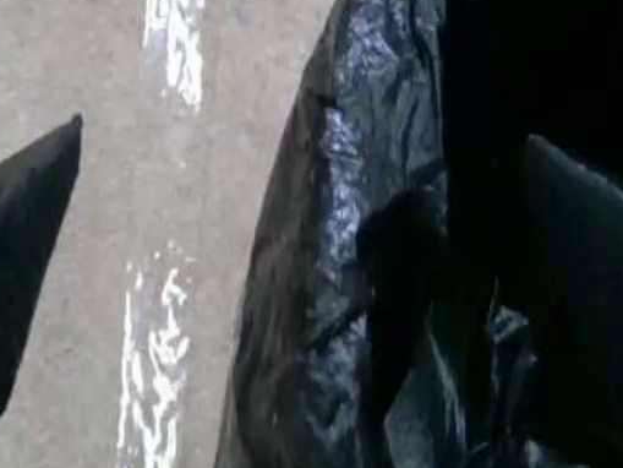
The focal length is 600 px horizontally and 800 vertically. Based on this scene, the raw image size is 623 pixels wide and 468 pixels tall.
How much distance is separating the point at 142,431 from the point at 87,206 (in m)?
0.115

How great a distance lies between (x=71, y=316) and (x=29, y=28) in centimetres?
16.1

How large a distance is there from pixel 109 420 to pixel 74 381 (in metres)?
0.028

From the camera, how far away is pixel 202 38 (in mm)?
433

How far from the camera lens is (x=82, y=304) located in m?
0.369

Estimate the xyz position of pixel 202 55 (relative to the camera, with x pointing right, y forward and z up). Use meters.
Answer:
(-0.080, 0.430, 0.099)

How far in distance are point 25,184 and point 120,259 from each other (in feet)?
0.978

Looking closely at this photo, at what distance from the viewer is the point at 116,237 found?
0.384 metres

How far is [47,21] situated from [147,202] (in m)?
0.128

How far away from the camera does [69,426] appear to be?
0.350 m

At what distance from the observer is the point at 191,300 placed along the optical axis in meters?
0.387

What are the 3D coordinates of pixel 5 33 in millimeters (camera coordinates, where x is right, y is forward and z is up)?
(-216, 397, 106)

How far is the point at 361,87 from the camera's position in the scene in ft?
0.376

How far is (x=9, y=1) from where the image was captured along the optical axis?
0.404 meters

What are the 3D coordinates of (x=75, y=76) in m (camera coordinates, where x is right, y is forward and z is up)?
(-0.166, 0.402, 0.083)

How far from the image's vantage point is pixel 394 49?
0.391ft

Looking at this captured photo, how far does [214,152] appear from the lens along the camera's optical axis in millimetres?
414

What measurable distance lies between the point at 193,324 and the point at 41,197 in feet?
0.950
